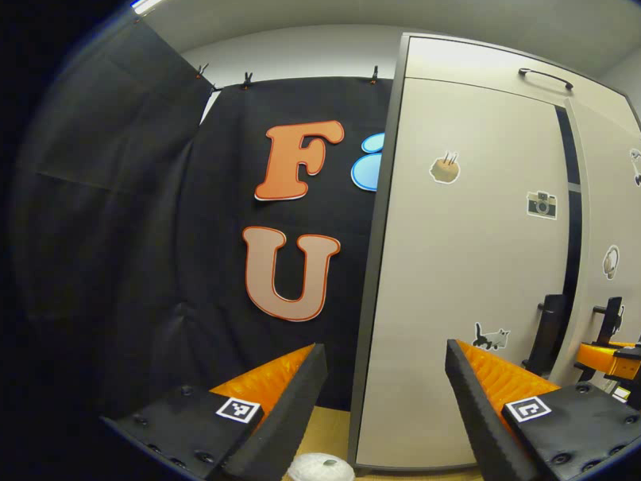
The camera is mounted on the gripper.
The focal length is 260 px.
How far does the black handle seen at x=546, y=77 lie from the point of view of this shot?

22.5 centimetres

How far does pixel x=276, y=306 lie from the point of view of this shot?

78.4 centimetres

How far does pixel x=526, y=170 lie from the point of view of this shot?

24.1 centimetres

